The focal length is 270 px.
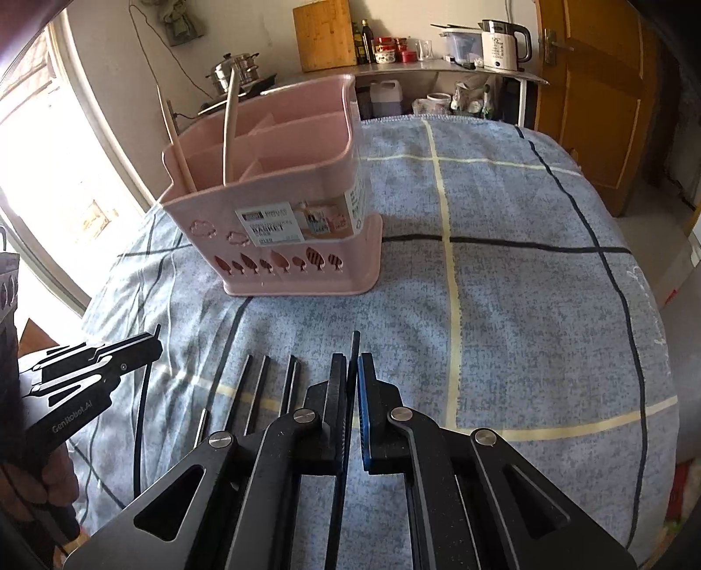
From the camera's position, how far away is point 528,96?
74.0cm

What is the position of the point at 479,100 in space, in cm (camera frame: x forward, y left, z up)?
(97.8, -66.1, 98.0)

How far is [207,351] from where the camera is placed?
0.200 m

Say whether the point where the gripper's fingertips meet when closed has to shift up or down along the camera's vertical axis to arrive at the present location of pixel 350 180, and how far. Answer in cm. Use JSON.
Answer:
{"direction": "up", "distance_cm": 9.9}

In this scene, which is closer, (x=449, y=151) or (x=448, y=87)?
(x=449, y=151)

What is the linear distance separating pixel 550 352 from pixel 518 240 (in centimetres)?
10.5

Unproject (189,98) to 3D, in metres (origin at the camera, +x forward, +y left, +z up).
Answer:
(1.076, 0.949, 1.170)

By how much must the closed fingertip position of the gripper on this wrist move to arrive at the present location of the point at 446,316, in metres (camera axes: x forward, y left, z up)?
(0.046, -0.066, 0.021)

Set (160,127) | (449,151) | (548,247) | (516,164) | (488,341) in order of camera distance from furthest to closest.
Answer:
(160,127), (449,151), (516,164), (548,247), (488,341)

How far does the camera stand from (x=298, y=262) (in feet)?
0.642

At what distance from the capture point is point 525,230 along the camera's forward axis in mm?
204

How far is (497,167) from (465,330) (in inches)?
9.19

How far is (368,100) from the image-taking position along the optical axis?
3.750 ft

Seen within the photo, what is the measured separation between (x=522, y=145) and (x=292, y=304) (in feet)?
1.277

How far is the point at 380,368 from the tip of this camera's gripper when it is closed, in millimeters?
44

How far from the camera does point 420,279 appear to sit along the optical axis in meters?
0.199

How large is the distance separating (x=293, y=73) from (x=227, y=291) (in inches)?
60.35

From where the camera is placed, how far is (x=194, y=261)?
27.3cm

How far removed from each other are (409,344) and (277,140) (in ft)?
0.528

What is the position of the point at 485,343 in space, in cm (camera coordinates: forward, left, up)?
(15.8, -8.9, -3.2)

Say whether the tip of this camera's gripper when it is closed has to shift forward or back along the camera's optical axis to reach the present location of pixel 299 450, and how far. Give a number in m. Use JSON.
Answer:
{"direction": "back", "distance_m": 0.061}

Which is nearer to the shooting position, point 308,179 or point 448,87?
point 308,179

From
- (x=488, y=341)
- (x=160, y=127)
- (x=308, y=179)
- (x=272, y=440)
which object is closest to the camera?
(x=272, y=440)

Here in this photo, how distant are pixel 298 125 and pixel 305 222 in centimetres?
6.5

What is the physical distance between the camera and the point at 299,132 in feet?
0.485

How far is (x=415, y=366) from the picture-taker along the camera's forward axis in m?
0.162

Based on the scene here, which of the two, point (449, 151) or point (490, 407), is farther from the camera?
point (449, 151)
